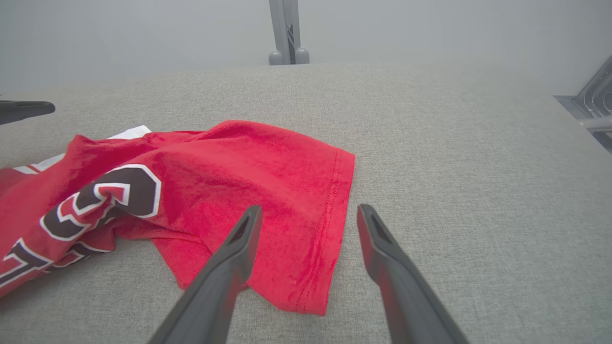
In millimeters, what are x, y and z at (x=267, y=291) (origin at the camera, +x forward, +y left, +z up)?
(153, 24, -77)

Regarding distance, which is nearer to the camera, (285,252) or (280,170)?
(285,252)

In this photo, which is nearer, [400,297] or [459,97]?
[400,297]

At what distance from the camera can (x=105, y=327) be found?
157 millimetres

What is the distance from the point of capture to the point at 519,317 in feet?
0.504

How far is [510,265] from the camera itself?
0.172 metres

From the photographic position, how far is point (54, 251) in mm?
149

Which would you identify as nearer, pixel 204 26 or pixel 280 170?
pixel 280 170

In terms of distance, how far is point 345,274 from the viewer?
16.8 centimetres

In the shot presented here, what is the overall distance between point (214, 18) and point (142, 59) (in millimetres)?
258

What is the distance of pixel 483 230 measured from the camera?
187 millimetres

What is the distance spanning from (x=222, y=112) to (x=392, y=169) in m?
0.206

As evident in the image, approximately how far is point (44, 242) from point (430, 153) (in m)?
0.313

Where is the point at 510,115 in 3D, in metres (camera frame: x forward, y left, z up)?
(0.270, -0.243, 0.068)

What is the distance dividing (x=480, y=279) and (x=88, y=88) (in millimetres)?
563

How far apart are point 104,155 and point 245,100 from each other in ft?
0.551

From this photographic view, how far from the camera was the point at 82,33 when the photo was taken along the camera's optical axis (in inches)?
23.43

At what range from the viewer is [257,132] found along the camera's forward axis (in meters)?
0.204

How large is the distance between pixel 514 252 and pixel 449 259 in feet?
0.176

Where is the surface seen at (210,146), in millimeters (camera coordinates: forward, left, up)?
(183, 73, 21)

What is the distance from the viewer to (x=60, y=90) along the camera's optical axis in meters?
0.376

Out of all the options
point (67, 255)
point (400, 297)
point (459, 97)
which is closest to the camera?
point (400, 297)

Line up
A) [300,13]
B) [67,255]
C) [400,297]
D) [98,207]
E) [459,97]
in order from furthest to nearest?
[300,13]
[459,97]
[67,255]
[98,207]
[400,297]
